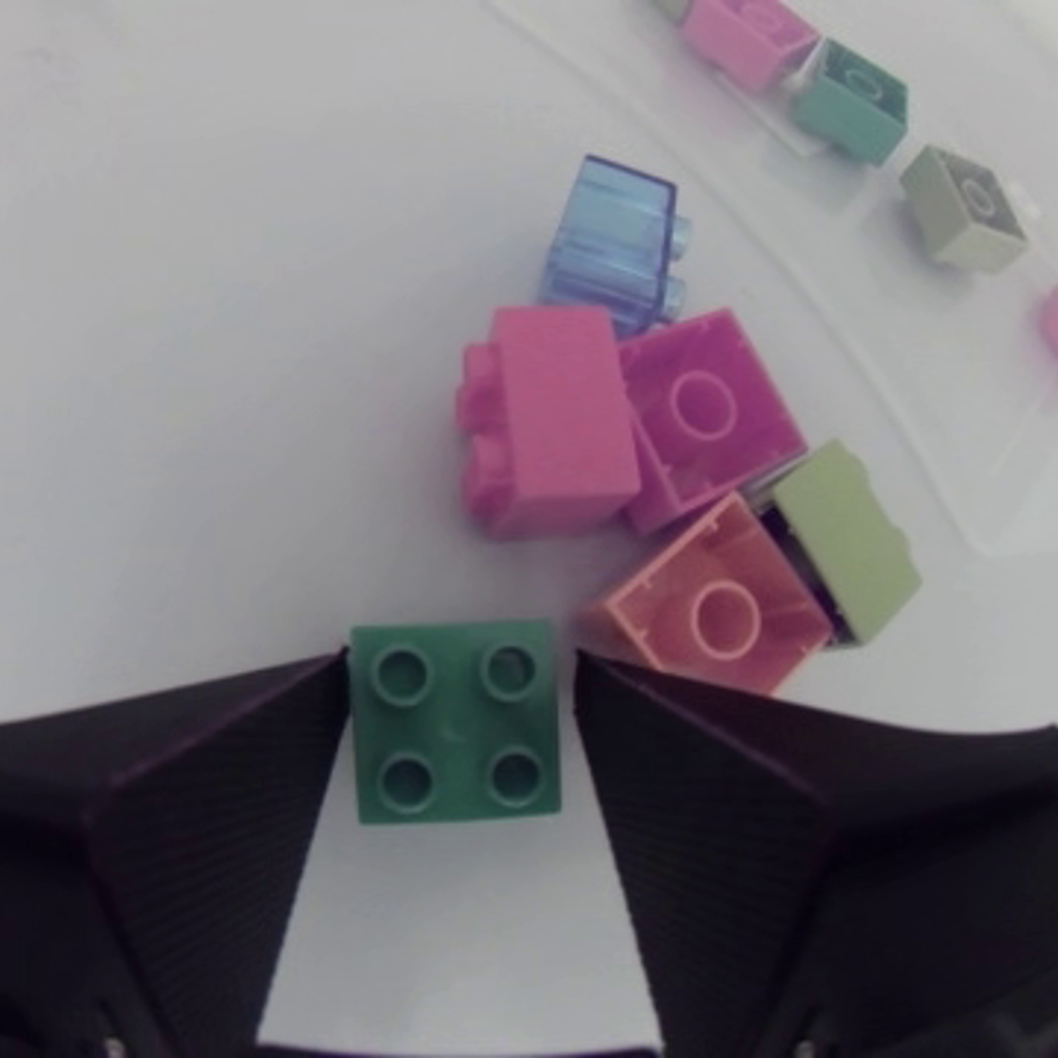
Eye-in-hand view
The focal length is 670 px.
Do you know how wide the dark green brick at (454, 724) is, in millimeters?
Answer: roughly 31 mm
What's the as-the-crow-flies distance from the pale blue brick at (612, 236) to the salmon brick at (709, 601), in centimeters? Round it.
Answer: roughly 7 cm
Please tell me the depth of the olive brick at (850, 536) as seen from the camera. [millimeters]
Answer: roughly 100 mm
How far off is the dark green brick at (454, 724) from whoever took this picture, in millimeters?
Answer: roughly 96 mm
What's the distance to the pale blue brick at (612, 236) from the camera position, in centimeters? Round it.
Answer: roughly 11 cm
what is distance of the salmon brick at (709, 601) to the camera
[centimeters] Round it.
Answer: roughly 11 cm
